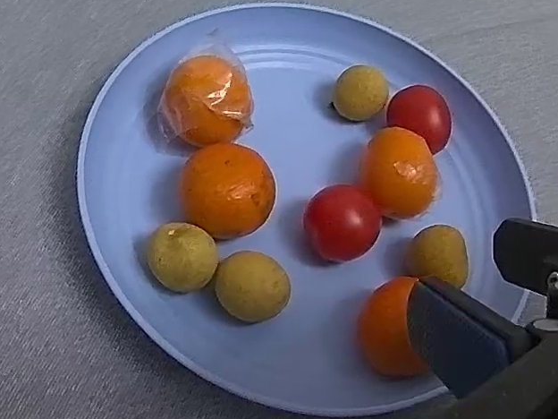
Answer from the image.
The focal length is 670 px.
Operator: Which is narrower in reality: the bare orange at column 227, row 189 or the small yellowish fruit at column 361, row 92?
A: the bare orange
B: the small yellowish fruit
Robot: B
Operator: Horizontal direction for moving the bare orange at column 227, row 189 to the small yellowish fruit at column 361, row 92? (left/right)
A: right
B: left
Robot: A
Operator: Is the red tomato at column 341, row 222 slimmer than 5.9 cm?
A: No
B: Yes
Robot: B
